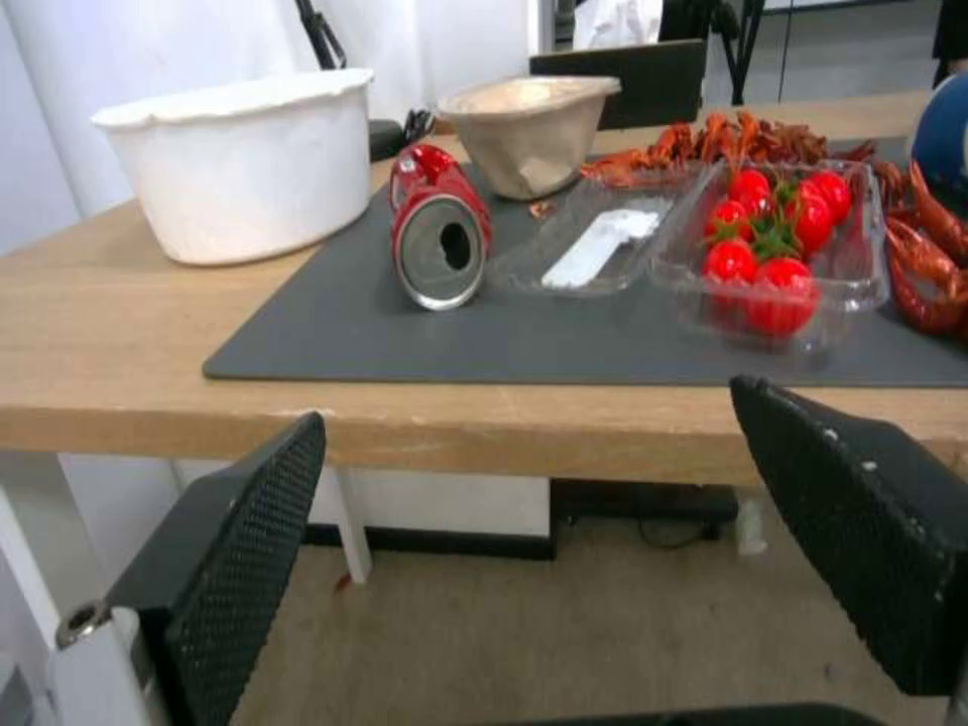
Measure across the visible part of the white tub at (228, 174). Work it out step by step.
Actual span ≈ 18.8 cm
Endpoints: (135, 191), (368, 150)
Span in pixels = √((368 - 135)² + (191 - 150)²) = 237 px
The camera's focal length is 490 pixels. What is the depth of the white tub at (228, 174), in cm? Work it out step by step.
Distance from the camera = focal length × actual span / span in pixels = 490 × 18.8 / 237 = 38.9 cm
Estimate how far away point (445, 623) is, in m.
1.06
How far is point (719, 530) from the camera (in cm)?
116.9
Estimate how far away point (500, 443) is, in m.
0.22
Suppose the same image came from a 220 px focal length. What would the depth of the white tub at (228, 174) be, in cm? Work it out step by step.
Distance from the camera = focal length × actual span / span in pixels = 220 × 18.8 / 237 = 17.5 cm
